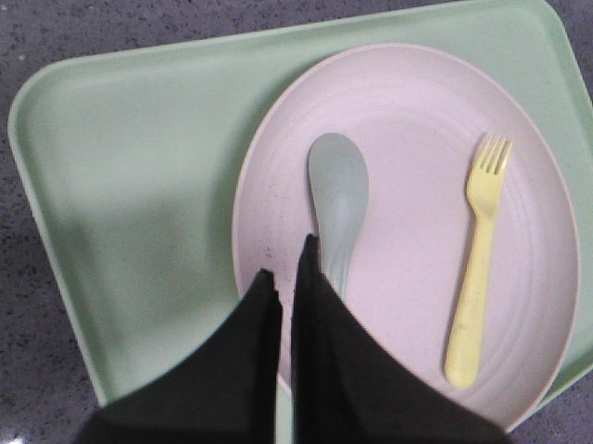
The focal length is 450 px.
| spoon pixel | (338, 198) |
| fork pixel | (477, 268) |
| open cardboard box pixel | Open cardboard box not found. |
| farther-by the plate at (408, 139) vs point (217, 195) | 5.3 cm. |
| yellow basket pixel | Not in the image. |
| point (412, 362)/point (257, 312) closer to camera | Point (257, 312). |
